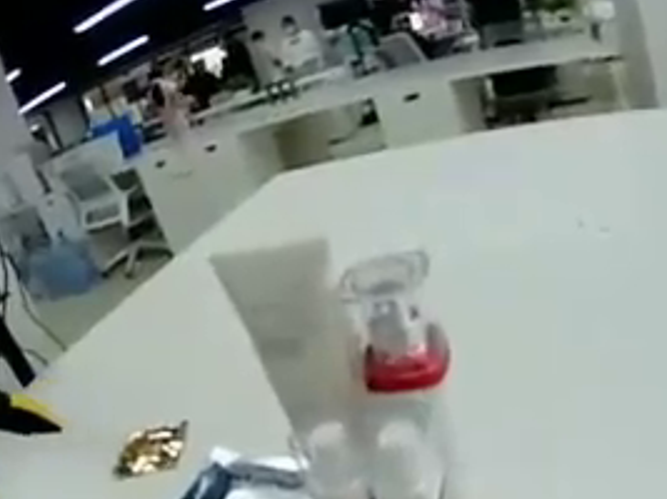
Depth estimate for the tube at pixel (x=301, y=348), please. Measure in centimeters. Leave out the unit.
23.0
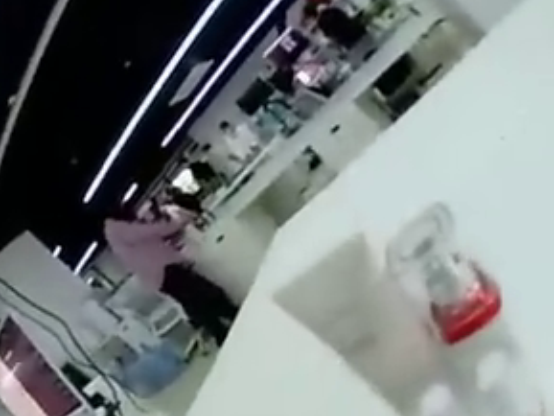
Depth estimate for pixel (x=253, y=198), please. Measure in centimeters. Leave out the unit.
290.5
